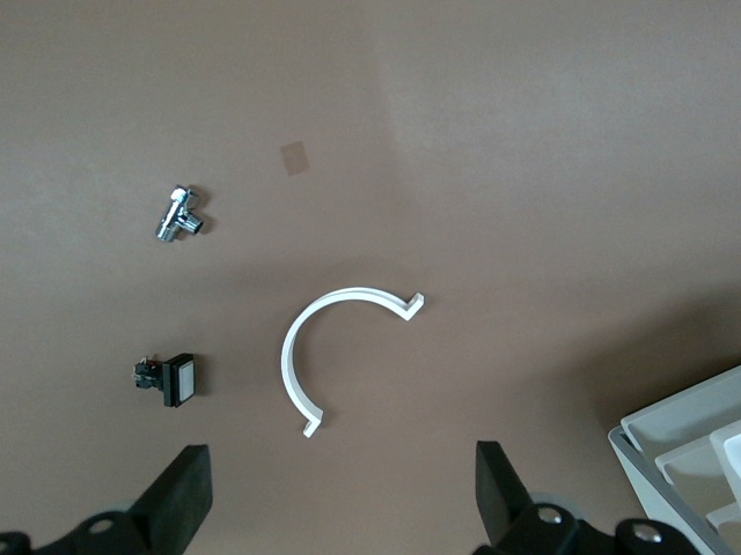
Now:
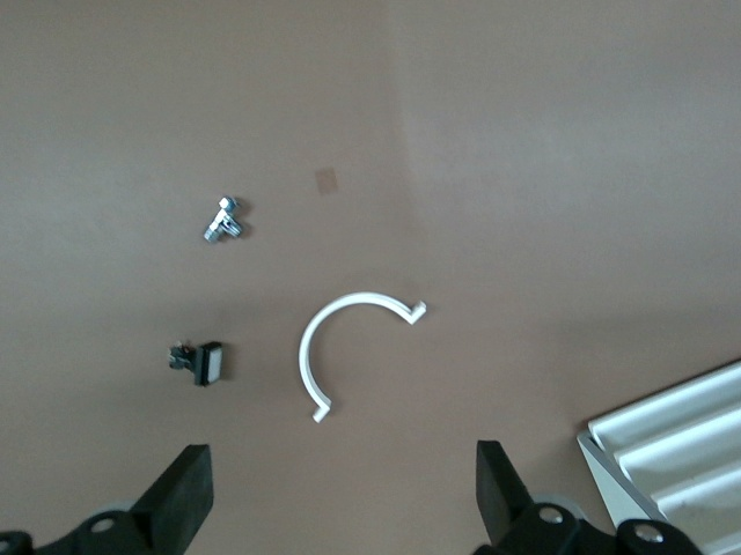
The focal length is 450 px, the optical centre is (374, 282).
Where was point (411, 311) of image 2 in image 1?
[407, 305]
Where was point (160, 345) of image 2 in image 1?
[122, 360]
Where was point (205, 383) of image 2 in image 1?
[176, 403]
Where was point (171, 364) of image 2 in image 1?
[138, 383]
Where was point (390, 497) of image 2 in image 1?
[398, 512]
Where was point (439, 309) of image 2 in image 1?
[439, 300]
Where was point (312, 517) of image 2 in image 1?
[312, 538]
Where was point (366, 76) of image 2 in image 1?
[332, 25]
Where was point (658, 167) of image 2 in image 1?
[697, 111]
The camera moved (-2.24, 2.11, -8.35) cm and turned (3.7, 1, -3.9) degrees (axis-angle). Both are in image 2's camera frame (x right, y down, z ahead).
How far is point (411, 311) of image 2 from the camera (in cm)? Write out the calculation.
Same point in image 1: (407, 305)
Lens distortion: small
Corrected for the turn = (407, 305) rotated by (-3.7, -1, 3.9) degrees = (397, 336)
Shift in y = 336 - 311 = 25 px
Pixels from centre = 336 - 282 = 54 px
Depth = (focal length * move down - pixels from centre * move ahead) / shift = (450 * 2.11 - 54 * (-8.35)) / 25 = (949.5 - (-450.9)) / 25 = 1400.4 / 25 = 56.0 cm
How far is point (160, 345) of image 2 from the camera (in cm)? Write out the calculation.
Same point in image 1: (122, 360)
Lens distortion: small
Corrected for the turn = (122, 360) rotated by (-3.7, -1, 3.9) degrees = (103, 373)
Shift in x = 103 - 160 = -57 px
Pixels from centre = 103 - 374 = -271 px
Depth = (focal length * move right - pixels from centre * move ahead) / shift = (450 * (-2.24) - (-271) * (-8.35)) / (-57) = (-1008 - 2262.85) / (-57) = -3270.85 / (-57) = 57.4 cm
